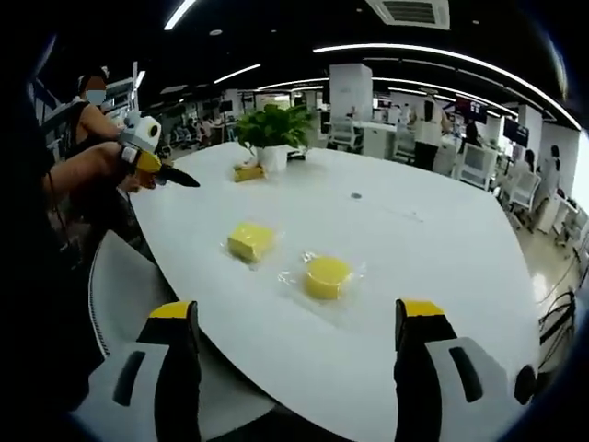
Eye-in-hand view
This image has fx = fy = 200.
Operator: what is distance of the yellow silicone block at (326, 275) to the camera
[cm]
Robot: I'd estimate 32.1 cm.
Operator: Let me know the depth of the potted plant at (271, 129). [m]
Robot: About 0.743 m.
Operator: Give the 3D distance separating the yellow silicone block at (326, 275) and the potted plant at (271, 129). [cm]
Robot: About 64.7 cm.
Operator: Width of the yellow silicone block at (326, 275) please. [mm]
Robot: I'd say 68 mm.
